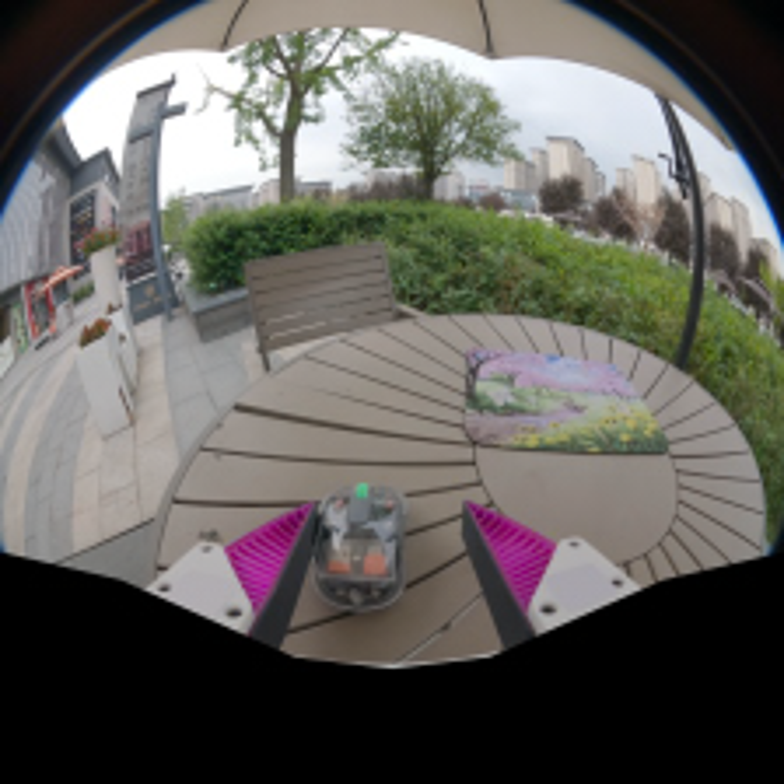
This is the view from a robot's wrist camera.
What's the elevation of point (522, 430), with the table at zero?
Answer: 0.0 inches
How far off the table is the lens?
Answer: 7.9 inches
